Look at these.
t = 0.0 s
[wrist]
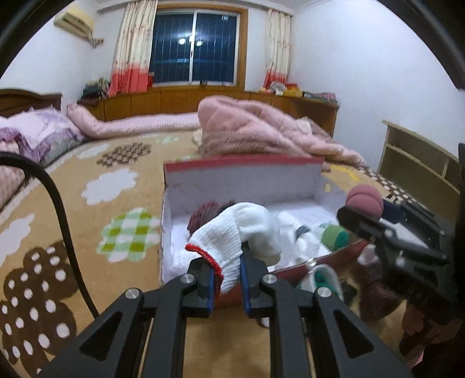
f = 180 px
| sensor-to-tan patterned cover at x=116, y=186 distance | 0.365 m |
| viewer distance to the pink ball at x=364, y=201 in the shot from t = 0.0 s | 0.107 m |
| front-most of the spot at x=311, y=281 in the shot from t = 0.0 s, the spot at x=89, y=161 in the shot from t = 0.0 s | the spot at x=311, y=281 in the shot from t = 0.0 s |
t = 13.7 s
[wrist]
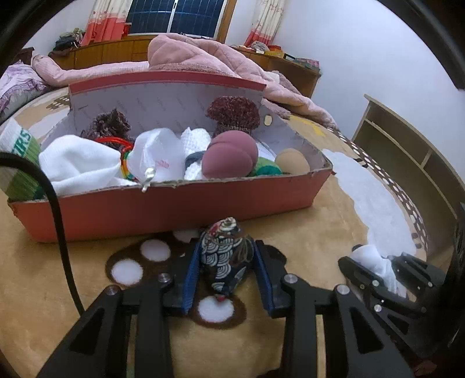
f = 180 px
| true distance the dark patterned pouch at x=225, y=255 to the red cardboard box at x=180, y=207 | 0.040 m |
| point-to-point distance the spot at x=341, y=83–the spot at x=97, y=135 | 1.940 m |
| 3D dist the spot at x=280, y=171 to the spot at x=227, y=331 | 0.139 m |
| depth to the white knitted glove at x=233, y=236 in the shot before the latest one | 0.103 m |
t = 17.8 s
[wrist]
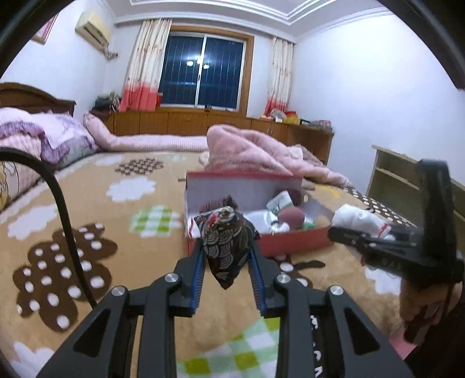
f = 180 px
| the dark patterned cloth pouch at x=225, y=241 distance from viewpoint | 0.099 m |
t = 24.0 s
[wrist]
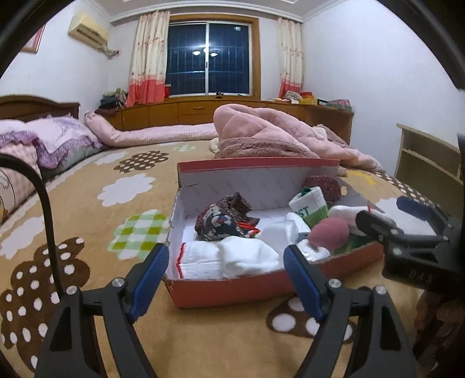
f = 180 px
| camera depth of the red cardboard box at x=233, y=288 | 0.127 m |
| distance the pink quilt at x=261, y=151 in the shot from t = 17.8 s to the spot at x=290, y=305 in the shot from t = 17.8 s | 0.554 m |
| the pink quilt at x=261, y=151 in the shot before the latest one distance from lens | 0.565 m |
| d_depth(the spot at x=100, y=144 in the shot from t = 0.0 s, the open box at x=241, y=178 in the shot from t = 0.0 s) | 0.456 m |
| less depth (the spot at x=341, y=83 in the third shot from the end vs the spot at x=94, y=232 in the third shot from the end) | the spot at x=94, y=232 in the third shot from the end |
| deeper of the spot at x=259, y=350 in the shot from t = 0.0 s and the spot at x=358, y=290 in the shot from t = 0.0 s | the spot at x=358, y=290 in the shot from t = 0.0 s |
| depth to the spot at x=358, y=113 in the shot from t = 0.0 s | 1.249 m |
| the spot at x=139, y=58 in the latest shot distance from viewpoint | 1.684 m |
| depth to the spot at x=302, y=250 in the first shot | 0.175 m |
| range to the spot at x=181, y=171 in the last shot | 0.244 m |
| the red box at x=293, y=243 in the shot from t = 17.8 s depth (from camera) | 0.260 m |
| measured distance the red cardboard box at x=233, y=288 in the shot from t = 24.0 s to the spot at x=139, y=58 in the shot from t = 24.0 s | 2.811 m |
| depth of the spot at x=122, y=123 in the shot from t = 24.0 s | 1.889 m |
